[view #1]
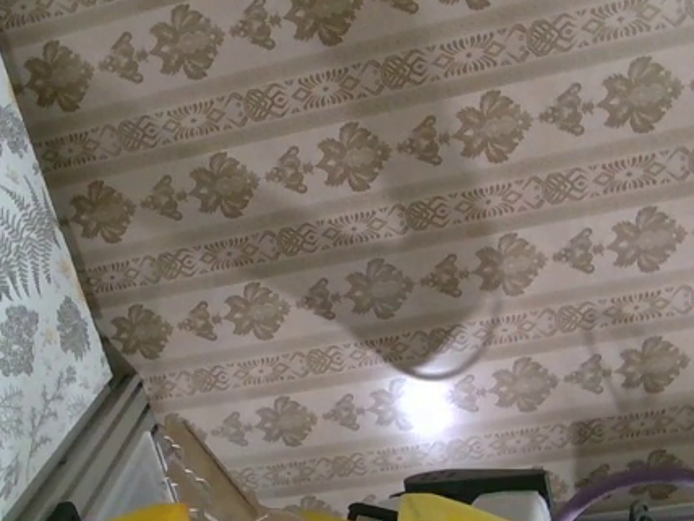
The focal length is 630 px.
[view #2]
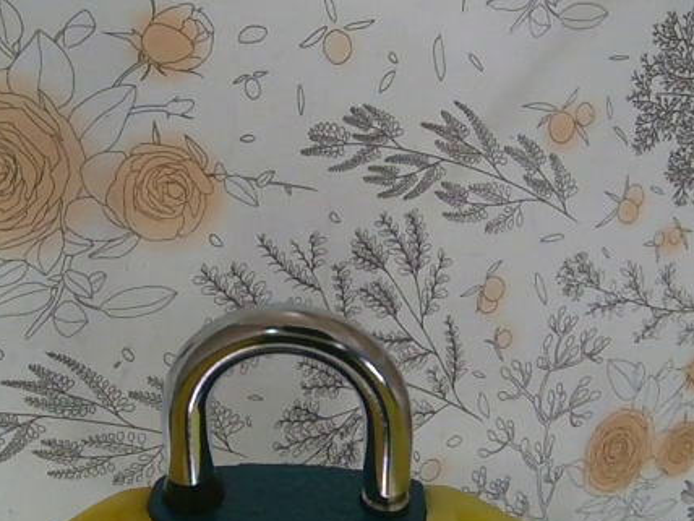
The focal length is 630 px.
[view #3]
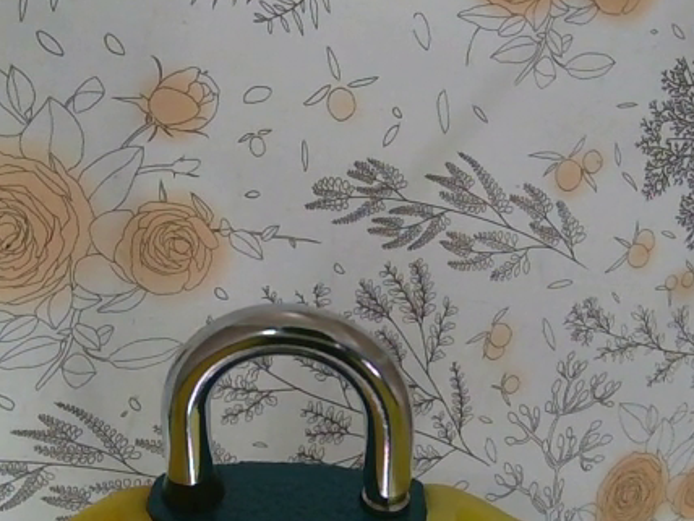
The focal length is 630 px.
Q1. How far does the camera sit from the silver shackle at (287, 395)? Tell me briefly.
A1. That's 19.6 centimeters.

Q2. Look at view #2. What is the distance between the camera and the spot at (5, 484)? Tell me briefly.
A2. Roughly 16.1 centimeters.

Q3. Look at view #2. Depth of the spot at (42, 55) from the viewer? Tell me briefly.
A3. I'd estimate 15.0 centimeters.

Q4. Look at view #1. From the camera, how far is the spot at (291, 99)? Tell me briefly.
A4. Looks like 62.1 centimeters.

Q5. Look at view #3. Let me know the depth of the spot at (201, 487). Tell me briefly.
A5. It's about 8.0 centimeters away.

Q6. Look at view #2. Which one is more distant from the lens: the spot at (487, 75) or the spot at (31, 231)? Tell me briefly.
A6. The spot at (487, 75) is farther.

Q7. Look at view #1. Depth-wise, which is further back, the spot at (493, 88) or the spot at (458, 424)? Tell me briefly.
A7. The spot at (458, 424) is further.

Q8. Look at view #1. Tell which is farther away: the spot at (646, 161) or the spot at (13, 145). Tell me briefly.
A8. Probably the spot at (646, 161).

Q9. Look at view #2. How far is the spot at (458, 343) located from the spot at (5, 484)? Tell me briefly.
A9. approx 15.0 centimeters

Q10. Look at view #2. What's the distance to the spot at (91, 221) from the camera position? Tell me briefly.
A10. It's roughly 16.1 centimeters from the lens.

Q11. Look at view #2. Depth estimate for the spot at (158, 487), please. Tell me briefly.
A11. Close to 8.5 centimeters.

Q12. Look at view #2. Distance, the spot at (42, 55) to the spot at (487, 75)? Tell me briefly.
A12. Best guess: 13.4 centimeters.

